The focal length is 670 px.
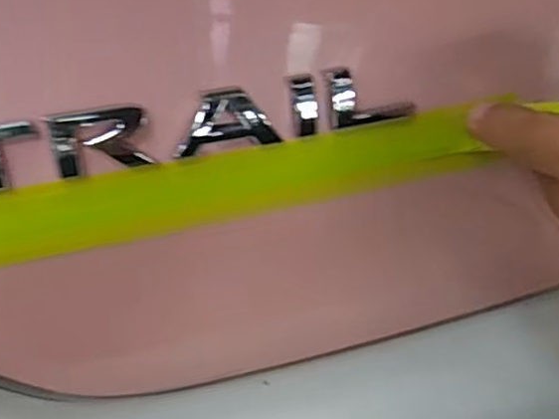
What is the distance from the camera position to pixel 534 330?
381 mm

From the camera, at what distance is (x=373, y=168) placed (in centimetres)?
28.1

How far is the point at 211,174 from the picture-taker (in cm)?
25.6

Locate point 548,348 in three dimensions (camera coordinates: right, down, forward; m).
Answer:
(0.140, 0.074, 0.380)

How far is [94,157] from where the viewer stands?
9.55 inches

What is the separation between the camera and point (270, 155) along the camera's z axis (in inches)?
10.22

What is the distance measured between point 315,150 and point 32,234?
0.11 meters

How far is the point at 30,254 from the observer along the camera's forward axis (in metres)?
0.25

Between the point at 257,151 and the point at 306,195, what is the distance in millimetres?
28

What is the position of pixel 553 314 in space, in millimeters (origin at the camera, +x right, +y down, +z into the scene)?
(141, 55, 374)

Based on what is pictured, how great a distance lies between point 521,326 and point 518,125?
165 mm

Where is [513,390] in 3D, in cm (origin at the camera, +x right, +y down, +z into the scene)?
(12.5, 9.9, 38.7)

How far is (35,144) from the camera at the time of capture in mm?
235

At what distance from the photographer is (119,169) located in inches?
9.70

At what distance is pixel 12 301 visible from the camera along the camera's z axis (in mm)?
404
